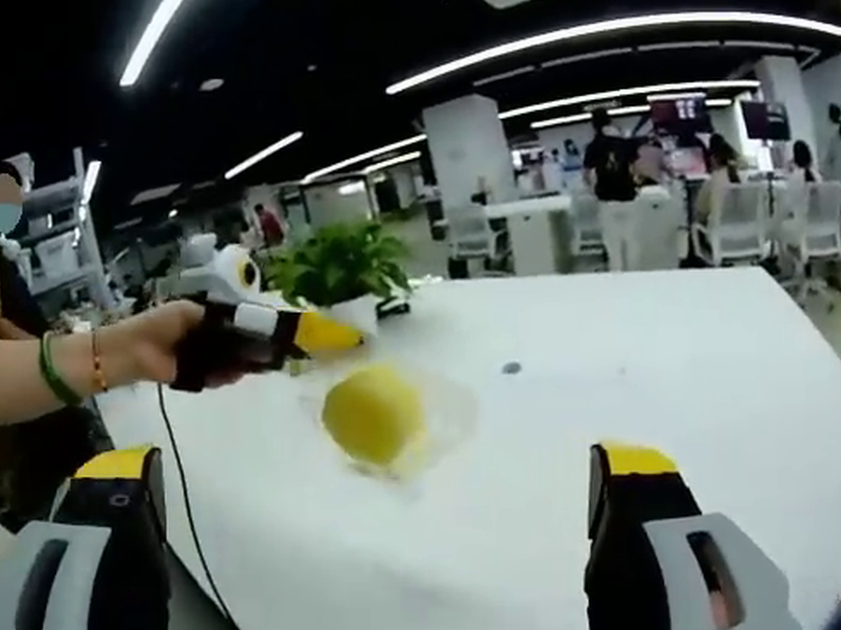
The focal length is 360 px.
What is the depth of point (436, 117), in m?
5.490
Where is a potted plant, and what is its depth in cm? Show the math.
Location: (347, 268)
Edge pixels: (328, 307), (362, 221)
Apparent size = sqrt((362 - 328)**2 + (307 - 221)**2) = 92 px
Real size ~ 23.4 cm
Depth = focal length * real size / apparent size = 360 * 23.4 / 92 = 91.6 cm
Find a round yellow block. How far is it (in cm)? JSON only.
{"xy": [375, 414], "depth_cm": 26.0}
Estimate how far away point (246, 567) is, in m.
0.323
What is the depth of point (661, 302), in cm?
67.3
